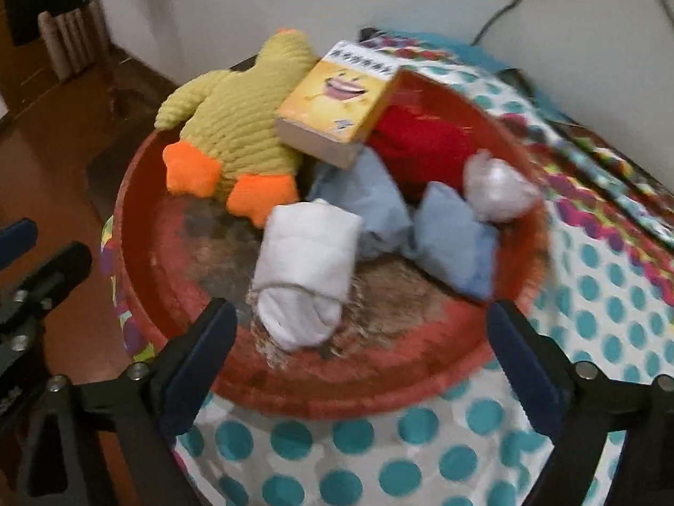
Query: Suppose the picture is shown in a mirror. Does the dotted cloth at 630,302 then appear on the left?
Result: Yes.
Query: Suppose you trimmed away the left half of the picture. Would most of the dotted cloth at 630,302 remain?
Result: Yes.
